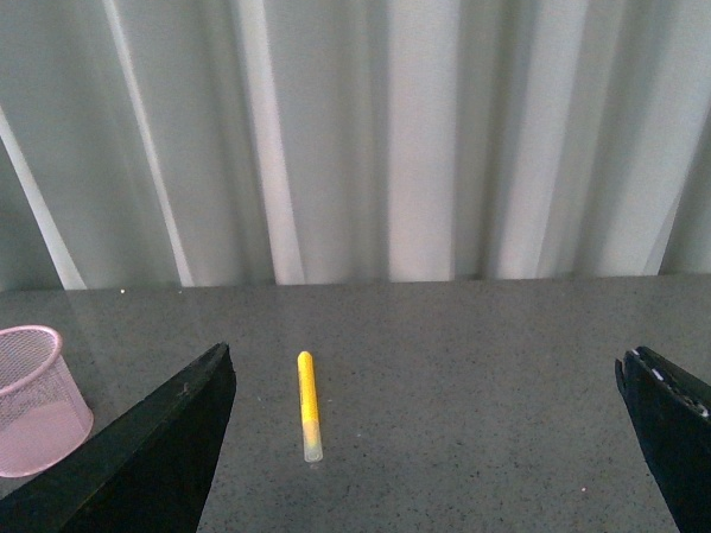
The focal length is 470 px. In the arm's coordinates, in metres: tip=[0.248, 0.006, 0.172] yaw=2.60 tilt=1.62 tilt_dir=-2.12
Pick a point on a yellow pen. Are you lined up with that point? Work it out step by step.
Yellow pen: at (310, 411)
Going straight down, the gripper lands: below the picture
Gap right in the picture ~ -0.082 m
Gap up in the picture ~ 0.253 m
Picture right, in the arm's axes = (cos(yaw), sin(yaw)) = (cos(2.60), sin(2.60)) = (-0.857, 0.516)
Picture up, in the arm's axes = (-sin(yaw), cos(yaw)) = (-0.516, -0.857)
Move = gap right * picture right + gap up * picture up = -0.082 * (-0.857, 0.516) + 0.253 * (-0.516, -0.857) = (-0.060, -0.259) m
Goal = tip + move = (0.248, 0.006) + (-0.060, -0.259) = (0.188, -0.253) m
Distance to move = sqrt((-0.060)**2 + (-0.259)**2) = 0.266 m
Lined up (within 0.02 m)? 0.266 >= 0.02, so no
